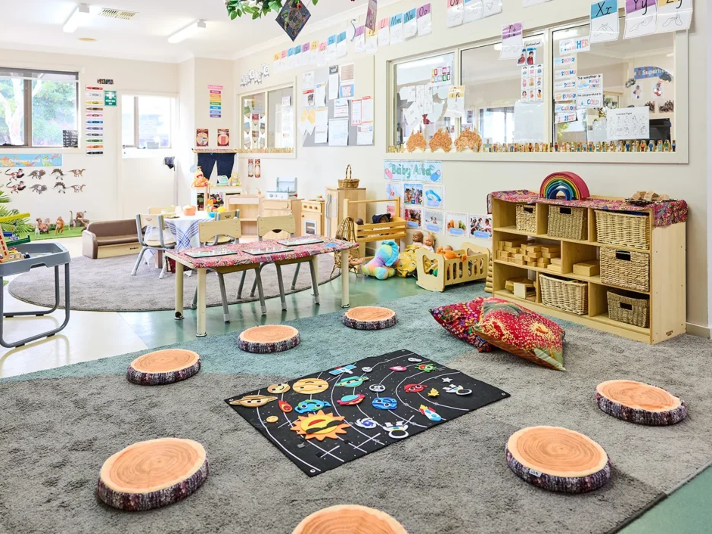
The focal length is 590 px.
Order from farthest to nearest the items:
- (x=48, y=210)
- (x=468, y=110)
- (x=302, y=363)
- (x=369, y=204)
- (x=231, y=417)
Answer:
(x=48, y=210) → (x=369, y=204) → (x=468, y=110) → (x=302, y=363) → (x=231, y=417)

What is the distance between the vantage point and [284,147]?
9285 mm

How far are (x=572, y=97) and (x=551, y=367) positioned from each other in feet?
8.49

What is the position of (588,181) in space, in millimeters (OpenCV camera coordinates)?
(1942, -712, 4951)

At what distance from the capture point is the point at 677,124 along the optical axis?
4235 mm

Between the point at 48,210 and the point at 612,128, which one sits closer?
the point at 612,128

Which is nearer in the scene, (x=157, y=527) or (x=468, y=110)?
(x=157, y=527)

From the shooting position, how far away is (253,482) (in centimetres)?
233

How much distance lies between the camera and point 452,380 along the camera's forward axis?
337cm

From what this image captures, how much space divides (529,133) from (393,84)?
7.06ft

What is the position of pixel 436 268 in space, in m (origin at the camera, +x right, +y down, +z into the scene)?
(0.78, 0.01, 5.77)

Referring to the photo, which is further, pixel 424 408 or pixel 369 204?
pixel 369 204

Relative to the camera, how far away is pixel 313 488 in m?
2.30

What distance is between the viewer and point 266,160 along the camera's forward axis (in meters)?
9.75

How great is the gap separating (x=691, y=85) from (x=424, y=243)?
10.2 ft

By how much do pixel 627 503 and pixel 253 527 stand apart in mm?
1368

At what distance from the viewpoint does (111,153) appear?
10483 mm

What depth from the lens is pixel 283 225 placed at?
5416 mm

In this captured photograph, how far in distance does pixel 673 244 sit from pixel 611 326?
71 cm

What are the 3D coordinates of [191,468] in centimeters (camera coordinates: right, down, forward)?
(-63, 78, 229)

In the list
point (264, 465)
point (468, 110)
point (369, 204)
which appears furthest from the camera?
point (369, 204)

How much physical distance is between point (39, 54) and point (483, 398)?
9.83 metres

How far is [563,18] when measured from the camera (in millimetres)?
4986
